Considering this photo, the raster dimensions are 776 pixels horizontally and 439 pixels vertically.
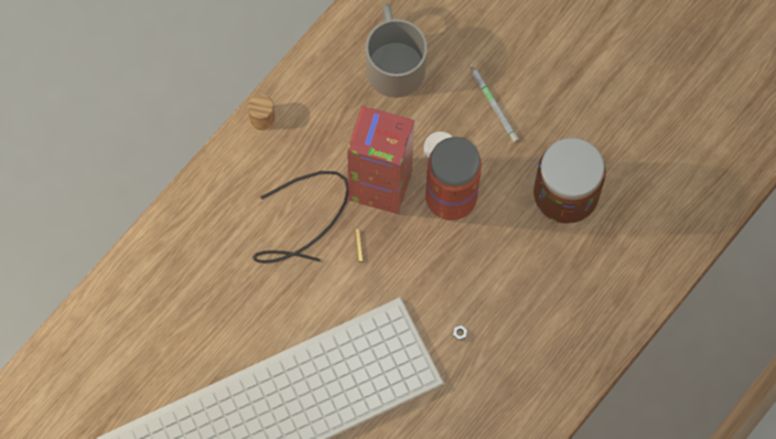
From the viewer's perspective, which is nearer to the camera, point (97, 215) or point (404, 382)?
point (404, 382)

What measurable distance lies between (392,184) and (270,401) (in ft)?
1.054

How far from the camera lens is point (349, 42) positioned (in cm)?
314.6

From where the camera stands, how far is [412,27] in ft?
10.086

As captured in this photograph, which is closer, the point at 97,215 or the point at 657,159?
the point at 657,159

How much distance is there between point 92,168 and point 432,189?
98.6 centimetres

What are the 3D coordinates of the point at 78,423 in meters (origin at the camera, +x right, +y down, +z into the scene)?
(-0.400, 0.264, 2.982)

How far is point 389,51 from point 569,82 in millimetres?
248

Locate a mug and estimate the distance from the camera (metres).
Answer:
(395, 57), 3.136 metres

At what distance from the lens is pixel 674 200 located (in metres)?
3.080

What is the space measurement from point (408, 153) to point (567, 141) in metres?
0.211

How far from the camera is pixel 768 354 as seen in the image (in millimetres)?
3718

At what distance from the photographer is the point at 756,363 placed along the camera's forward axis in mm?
3713

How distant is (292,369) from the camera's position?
2.989 m

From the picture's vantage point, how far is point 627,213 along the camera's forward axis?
3074mm

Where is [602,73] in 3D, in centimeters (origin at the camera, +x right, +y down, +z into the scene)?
(29.1, -19.8, 313.5)

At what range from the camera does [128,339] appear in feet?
9.898
